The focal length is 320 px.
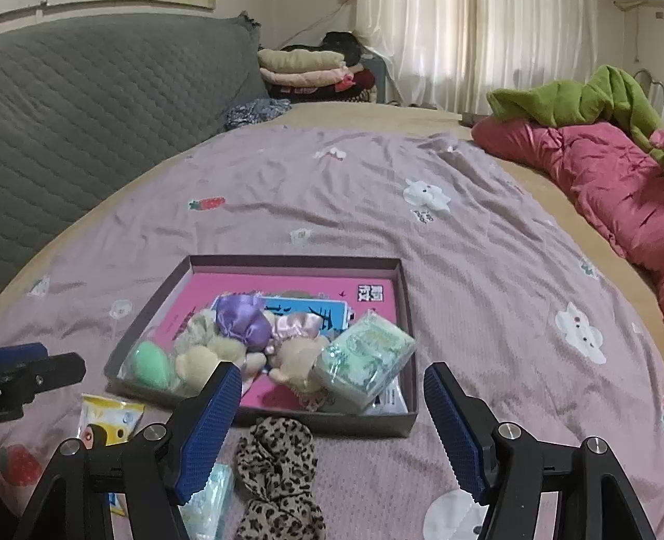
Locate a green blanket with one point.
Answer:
(580, 101)

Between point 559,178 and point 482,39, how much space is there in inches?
83.26

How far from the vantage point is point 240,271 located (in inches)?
17.14

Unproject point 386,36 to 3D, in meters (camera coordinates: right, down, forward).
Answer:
(0.448, -1.957, 2.137)

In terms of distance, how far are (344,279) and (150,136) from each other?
33.91 inches

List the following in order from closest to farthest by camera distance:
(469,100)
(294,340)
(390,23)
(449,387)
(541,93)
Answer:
(449,387) → (294,340) → (541,93) → (390,23) → (469,100)

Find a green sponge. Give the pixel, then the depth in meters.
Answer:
(150, 367), 0.259 meters

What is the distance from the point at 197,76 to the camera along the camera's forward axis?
3.430 feet

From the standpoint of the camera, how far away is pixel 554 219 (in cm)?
56.5

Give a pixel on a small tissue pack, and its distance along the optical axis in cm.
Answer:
(209, 509), 17.2 cm

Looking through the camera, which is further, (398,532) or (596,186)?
(596,186)

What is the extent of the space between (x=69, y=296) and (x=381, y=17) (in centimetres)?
280.1

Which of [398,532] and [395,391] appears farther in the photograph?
[395,391]

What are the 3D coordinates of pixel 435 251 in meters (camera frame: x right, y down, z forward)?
(0.147, -0.027, 0.443)

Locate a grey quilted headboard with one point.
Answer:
[55, 98]

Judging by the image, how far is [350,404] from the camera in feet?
0.788

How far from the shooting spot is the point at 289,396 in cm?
27.4

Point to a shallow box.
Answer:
(406,311)

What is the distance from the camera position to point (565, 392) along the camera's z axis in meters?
0.253

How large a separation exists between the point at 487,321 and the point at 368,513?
0.248 m

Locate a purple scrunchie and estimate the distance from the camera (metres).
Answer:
(240, 324), 0.270 metres

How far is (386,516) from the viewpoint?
18.5cm

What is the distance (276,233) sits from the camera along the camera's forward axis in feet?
1.673
